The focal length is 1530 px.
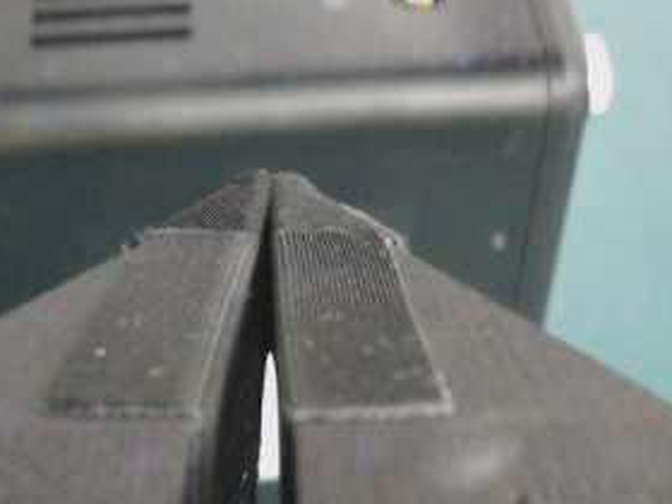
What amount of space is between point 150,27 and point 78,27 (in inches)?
0.51

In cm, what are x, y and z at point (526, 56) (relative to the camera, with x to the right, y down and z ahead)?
(3.4, -3.5, 27.3)

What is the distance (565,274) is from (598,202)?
34mm

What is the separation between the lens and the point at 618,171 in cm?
51.8

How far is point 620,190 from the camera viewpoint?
20.18 inches

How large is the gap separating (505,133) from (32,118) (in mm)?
84

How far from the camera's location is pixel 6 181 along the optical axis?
0.893ft

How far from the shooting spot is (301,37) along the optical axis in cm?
27.4

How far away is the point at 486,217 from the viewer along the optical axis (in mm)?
292

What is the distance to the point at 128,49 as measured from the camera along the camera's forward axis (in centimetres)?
27.2

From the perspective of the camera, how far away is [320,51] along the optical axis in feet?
0.893

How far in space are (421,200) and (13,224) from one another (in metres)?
0.076

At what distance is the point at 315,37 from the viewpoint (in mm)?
274

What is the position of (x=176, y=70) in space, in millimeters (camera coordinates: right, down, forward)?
(-28, -32, 270)

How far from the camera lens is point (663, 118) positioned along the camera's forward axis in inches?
20.98

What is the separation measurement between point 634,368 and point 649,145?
93mm

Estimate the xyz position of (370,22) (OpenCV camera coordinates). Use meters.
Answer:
(0.006, -0.042, 0.276)

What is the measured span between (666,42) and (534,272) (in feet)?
0.901
